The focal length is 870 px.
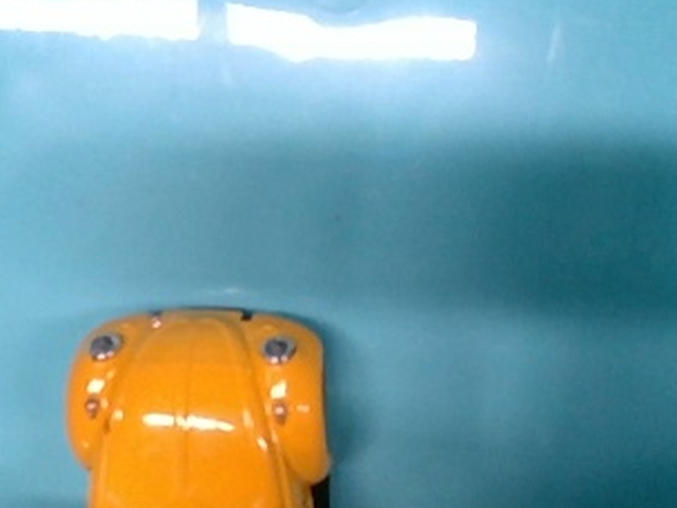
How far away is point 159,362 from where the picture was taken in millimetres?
142

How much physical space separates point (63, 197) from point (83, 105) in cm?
1.9

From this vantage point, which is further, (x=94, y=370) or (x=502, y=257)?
(x=502, y=257)

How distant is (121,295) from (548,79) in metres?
0.095

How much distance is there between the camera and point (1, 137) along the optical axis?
0.177 m

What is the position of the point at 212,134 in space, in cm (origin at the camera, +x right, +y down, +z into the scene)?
(-2.6, -2.4, 17.4)

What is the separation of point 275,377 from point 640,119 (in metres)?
0.084

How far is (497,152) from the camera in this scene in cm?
17.0

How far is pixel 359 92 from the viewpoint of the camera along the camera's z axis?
17.1cm

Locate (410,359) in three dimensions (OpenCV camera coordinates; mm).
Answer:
(14, 22, 177)

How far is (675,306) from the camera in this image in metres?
0.171

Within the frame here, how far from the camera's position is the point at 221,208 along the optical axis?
0.577 ft

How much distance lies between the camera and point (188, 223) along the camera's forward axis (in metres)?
0.177

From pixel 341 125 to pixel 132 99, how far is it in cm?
4.3

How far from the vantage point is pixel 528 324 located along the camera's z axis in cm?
17.4

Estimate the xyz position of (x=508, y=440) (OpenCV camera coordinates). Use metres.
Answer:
(0.034, 0.038, 0.177)

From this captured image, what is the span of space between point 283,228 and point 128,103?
0.041m

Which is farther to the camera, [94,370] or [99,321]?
[99,321]

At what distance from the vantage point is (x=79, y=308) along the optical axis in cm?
18.1

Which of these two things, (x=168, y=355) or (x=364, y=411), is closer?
(x=168, y=355)

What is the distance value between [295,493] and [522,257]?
0.065 metres
